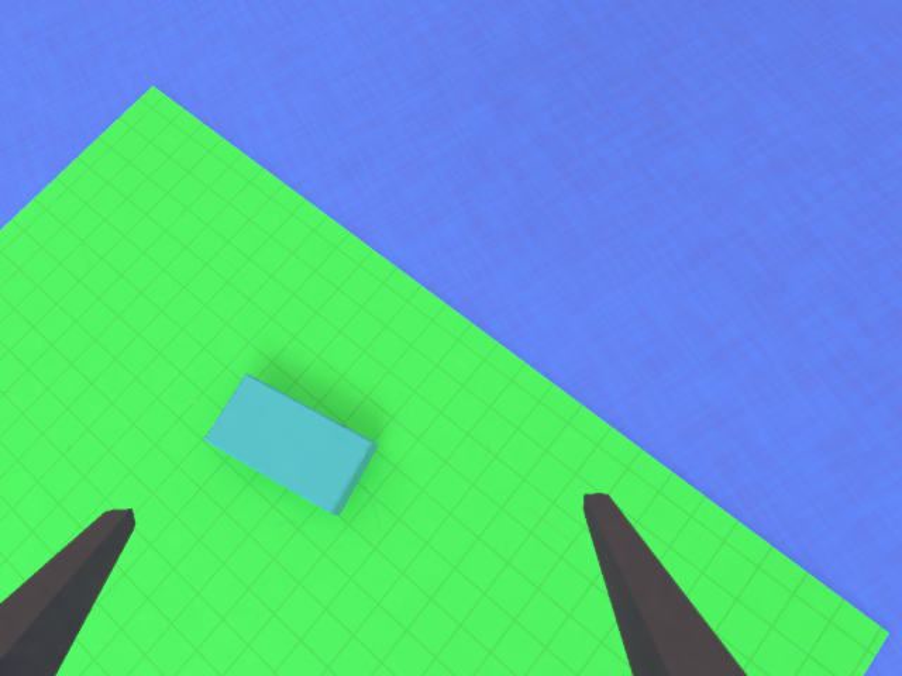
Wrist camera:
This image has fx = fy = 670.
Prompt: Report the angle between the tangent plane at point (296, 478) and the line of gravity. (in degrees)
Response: 90°

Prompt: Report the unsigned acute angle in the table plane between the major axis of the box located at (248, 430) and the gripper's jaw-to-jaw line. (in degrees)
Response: 30°

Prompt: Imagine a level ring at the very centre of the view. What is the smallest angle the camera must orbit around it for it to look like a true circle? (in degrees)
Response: 19°

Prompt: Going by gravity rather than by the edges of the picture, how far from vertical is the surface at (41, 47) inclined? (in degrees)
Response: 90°

